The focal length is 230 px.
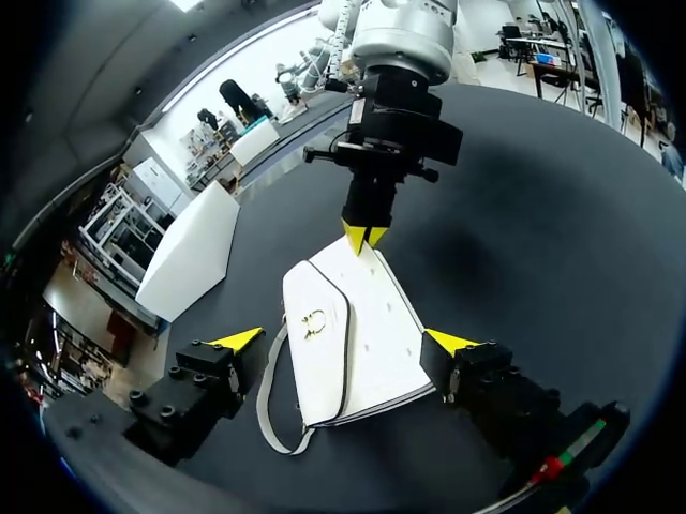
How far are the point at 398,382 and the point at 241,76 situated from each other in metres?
5.844

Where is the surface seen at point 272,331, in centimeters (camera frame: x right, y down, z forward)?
(-10.8, 11.8, 32.7)

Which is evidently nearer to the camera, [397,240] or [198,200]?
[397,240]

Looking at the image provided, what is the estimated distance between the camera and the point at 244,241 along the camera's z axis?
57.2 centimetres

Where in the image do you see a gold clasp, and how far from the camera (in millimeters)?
[313,318], 231 millimeters

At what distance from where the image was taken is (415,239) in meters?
0.305

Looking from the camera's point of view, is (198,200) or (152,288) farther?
(198,200)

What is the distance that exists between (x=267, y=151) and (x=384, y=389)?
1415 mm

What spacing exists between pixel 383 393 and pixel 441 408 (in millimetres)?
72

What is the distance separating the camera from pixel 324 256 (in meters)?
0.285

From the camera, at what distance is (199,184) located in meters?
4.626

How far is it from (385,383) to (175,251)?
508 mm

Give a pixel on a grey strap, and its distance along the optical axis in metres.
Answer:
(263, 412), 0.236 metres

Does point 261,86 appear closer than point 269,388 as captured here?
No

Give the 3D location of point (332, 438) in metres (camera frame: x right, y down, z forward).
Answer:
(-0.011, 0.199, 0.187)

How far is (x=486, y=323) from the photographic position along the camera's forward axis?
0.191m

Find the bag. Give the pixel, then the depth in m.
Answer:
[366,332], 0.193 m

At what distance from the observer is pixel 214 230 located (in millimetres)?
563

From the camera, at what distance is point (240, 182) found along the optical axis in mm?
1110

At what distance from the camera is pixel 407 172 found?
0.214 metres
